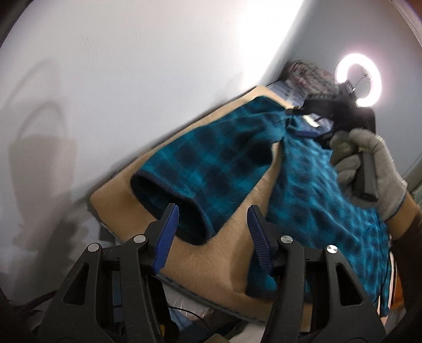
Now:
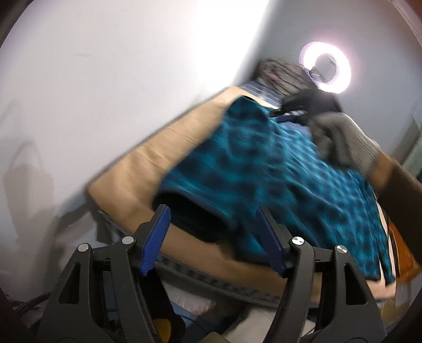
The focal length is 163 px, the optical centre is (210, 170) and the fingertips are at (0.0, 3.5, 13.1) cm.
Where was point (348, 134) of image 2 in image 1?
[380, 163]
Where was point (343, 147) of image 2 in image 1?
[372, 177]
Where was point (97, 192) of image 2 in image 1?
[99, 201]
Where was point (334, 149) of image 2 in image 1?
[362, 175]
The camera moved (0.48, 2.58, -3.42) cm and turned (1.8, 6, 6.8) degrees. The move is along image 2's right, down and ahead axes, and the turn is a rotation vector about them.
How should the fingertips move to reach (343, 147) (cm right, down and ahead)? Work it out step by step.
Same point in image 1: (372, 177)
Lens distortion: too large to triangulate
Depth ≈ 19.1 cm
Right of the camera ≈ 21.0 cm
Down from the camera ≈ -3.5 cm
Offset = (right, down, depth) - fingertips = (21.0, -3.5, 19.1) - (0.0, 3.5, 13.1) = (21.0, -7.0, 6.0) cm
Would closing now pinch that exact spot? no
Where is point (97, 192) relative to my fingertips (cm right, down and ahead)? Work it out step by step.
Same point in image 1: (99, 201)
Lens distortion: too large to triangulate
Depth ≈ 17.7 cm
Right of the camera ≈ -15.0 cm
Down from the camera ≈ 2.9 cm
Offset = (right, down, depth) - fingertips = (-15.0, 2.9, 17.7) - (0.0, 3.5, 13.1) = (-15.0, -0.6, 4.6) cm
Would closing now pinch that exact spot? no
